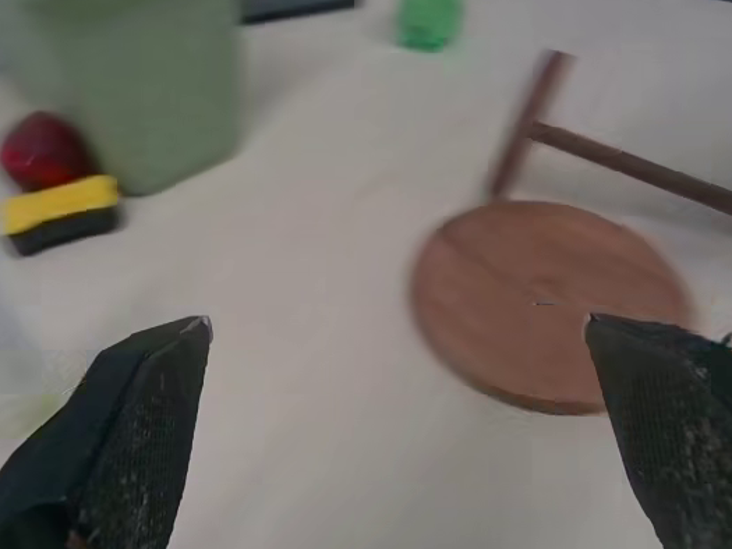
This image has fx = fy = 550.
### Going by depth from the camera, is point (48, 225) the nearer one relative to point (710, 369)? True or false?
False.

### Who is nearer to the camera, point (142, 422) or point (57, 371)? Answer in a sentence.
Point (142, 422) is closer.

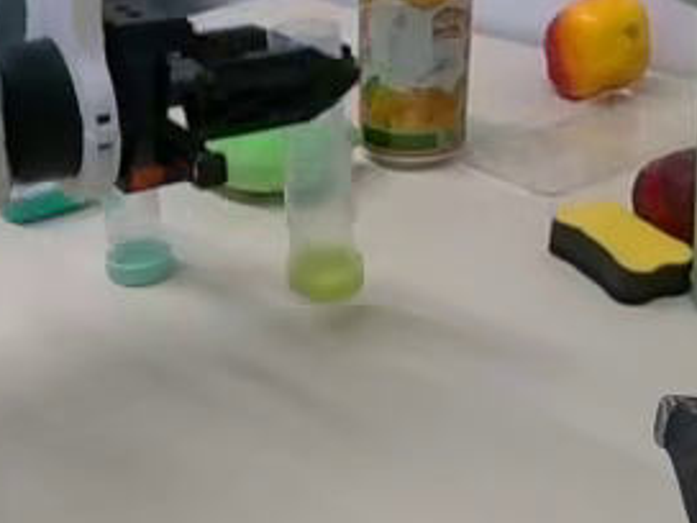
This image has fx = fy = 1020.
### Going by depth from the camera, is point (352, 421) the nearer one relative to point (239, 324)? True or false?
True.

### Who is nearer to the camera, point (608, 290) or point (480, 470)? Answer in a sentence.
Point (480, 470) is closer.

